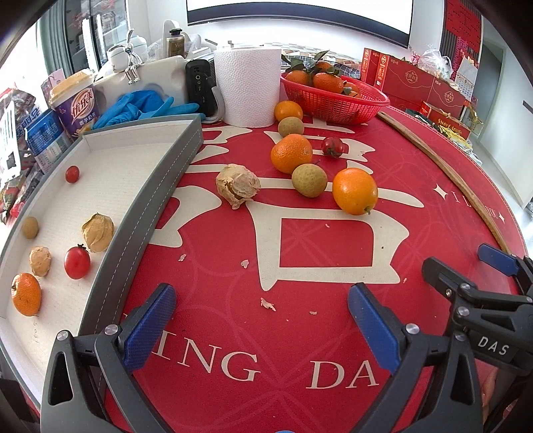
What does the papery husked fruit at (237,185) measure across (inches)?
approx. 1.2 inches
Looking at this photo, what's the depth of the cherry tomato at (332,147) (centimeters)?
approx. 17.5 centimeters
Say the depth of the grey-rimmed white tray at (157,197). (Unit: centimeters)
approx. 13.5 centimeters
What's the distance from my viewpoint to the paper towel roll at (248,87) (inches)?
approx. 7.3 inches
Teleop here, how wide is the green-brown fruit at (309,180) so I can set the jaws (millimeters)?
approx. 27 millimeters
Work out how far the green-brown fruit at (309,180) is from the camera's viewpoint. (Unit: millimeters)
approx. 142 millimeters
